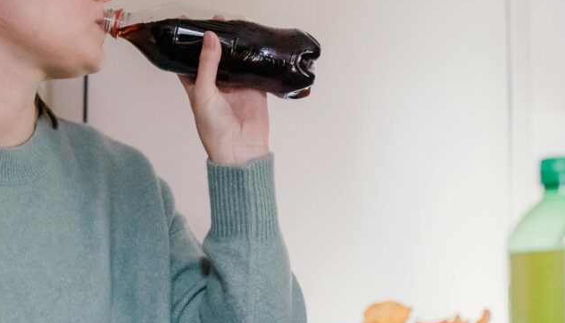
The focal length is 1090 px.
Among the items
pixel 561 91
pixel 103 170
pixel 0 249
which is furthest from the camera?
pixel 561 91

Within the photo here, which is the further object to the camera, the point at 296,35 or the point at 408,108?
the point at 408,108

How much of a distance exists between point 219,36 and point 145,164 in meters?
0.28

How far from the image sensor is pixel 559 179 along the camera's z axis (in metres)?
0.71

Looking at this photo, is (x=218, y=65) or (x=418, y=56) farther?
(x=418, y=56)

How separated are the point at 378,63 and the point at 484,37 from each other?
18 centimetres

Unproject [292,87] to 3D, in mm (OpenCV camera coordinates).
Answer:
(11, -87, 1298)

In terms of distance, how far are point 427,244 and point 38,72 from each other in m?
0.74

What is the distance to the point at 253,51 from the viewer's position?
1.29 m

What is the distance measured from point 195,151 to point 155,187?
0.47m

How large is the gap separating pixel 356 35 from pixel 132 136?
1.46 ft

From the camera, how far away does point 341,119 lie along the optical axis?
6.06 feet

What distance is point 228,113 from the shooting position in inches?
50.2

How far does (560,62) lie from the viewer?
5.67ft

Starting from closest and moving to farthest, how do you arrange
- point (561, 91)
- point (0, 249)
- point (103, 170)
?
point (0, 249), point (103, 170), point (561, 91)

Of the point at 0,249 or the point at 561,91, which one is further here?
the point at 561,91

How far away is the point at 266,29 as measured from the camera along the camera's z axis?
1297 millimetres

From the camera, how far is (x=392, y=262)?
1.80 meters

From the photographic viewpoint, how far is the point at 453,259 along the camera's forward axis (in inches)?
69.8

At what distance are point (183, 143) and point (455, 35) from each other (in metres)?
0.51

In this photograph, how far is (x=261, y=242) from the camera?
1.23 m

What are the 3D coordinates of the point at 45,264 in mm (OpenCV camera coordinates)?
(-280, 122, 1274)

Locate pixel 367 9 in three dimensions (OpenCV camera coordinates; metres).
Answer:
(0.14, -0.26, 1.85)
